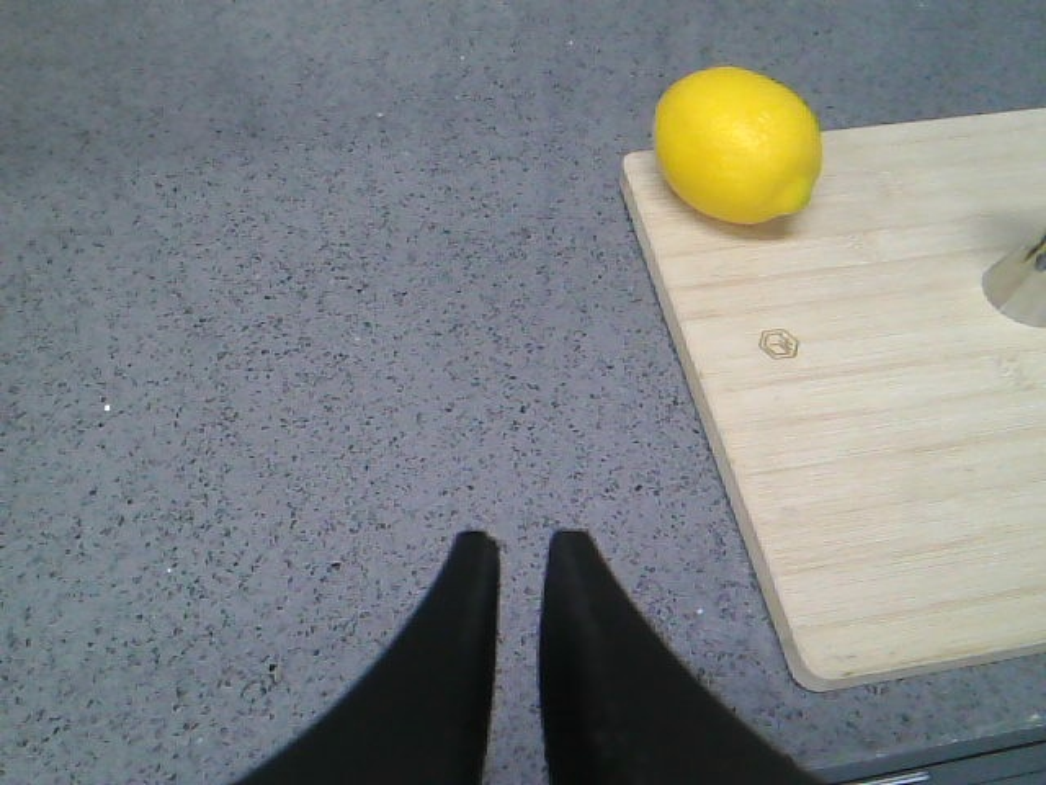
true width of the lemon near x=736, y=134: 7.5 cm
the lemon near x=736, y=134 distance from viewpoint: 35.8 cm
